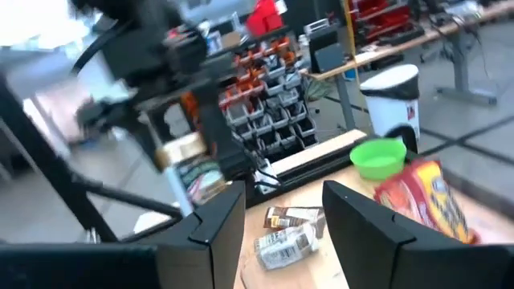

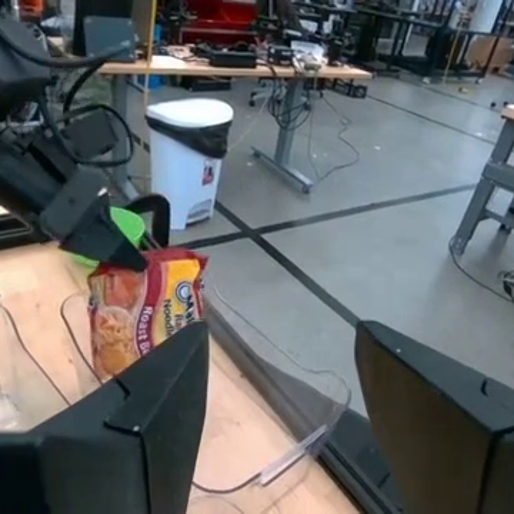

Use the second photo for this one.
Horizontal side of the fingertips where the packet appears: left
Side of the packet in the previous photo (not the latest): right.
